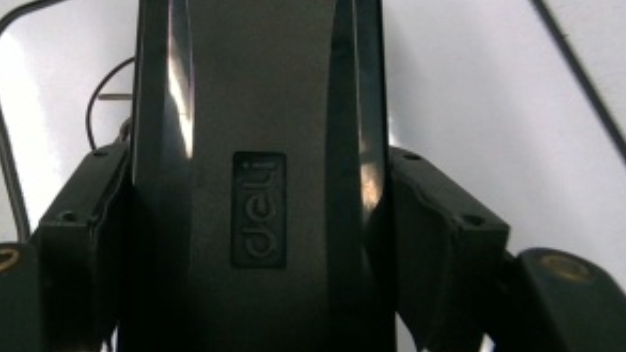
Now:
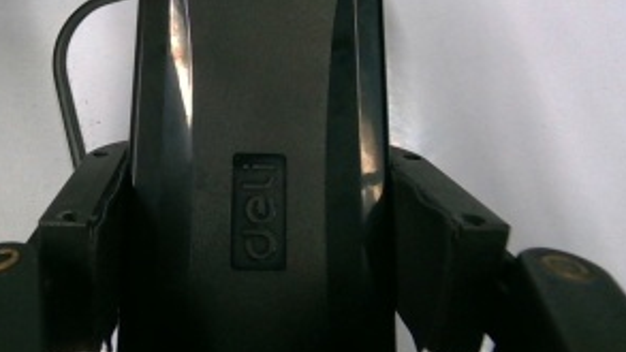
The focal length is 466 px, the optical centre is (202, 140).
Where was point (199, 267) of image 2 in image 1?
moved
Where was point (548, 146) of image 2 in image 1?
[416, 114]
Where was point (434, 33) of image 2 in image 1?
hidden
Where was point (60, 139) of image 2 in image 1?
out of view
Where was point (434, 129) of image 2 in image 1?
hidden
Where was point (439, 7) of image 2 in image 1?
out of view
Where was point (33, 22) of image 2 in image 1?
out of view
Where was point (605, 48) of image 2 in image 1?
[464, 26]
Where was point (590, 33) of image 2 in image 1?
[451, 14]
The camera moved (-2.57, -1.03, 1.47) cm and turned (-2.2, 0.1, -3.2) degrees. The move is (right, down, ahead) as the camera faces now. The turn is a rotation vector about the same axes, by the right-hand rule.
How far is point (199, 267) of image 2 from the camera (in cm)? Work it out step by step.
Same point in image 1: it moved, so can't triangulate
Depth by eye ≈ 7.4 cm
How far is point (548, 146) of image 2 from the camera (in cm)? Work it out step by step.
Same point in image 1: (416, 114)
Lens distortion: small
Without the rotation = (416, 114) rotated by (2.2, -0.1, 3.2) degrees = (417, 108)
Parallax in x = 417 - 548 = -131 px
Pixels from centre = 417 - 202 = 215 px
Depth = (focal length · move right - pixels from centre · move ahead) / parallax = (466 · (-2.57) - 215 · 1.47) / (-131) = (-1197.62 - 316.05) / (-131) = -1513.67 / (-131) = 11.6 cm
